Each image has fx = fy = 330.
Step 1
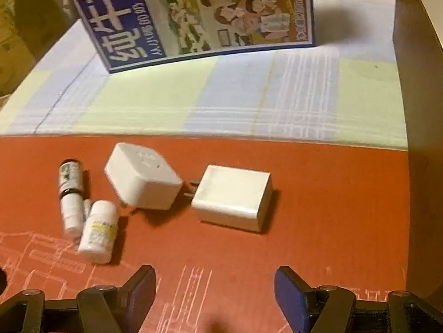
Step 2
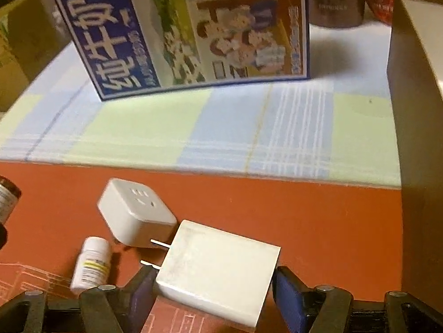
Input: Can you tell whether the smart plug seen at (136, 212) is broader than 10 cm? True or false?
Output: false
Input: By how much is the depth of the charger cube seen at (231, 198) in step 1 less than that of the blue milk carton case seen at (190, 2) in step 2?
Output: 6.9 cm
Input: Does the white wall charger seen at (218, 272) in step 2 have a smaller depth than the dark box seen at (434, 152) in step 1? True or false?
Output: true
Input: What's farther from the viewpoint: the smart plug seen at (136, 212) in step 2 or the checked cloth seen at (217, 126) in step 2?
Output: the checked cloth
